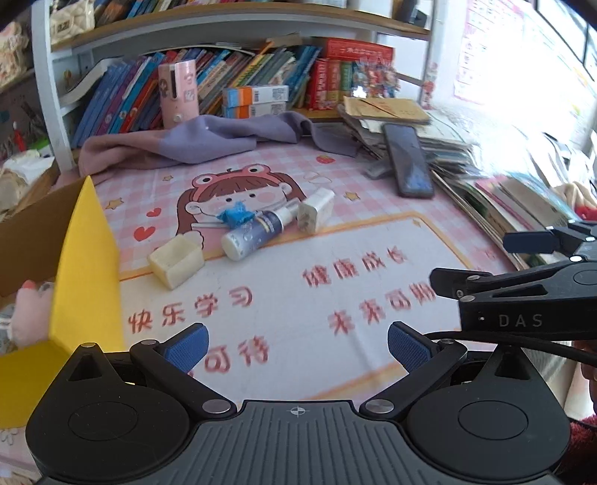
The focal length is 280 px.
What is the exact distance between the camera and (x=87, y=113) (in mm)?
460

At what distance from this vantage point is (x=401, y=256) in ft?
1.12

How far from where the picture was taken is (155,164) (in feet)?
1.56

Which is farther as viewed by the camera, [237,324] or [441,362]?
[237,324]

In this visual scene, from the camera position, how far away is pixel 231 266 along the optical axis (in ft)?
1.03

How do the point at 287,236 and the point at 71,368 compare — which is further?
the point at 287,236

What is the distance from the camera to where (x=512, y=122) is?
3.401ft

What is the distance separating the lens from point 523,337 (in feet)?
0.25

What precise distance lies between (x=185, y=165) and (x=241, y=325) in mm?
377

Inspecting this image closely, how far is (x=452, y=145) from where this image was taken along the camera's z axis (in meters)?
0.51

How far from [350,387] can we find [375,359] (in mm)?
38

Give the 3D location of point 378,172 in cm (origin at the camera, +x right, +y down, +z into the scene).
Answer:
(14.5, -15.8, 48.2)

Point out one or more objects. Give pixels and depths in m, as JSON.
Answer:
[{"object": "white charger", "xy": [315, 214], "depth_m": 0.337}, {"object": "small bottle", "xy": [258, 232], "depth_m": 0.316}, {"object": "cream block", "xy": [176, 261], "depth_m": 0.276}, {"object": "yellow box", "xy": [87, 269], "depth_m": 0.190}]

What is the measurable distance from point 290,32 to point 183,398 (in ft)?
2.87

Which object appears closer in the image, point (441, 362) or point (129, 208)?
point (441, 362)

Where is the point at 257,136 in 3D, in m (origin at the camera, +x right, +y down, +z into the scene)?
(-0.089, -0.256, 0.543)

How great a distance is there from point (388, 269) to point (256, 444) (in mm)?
300

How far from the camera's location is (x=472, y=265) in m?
0.34
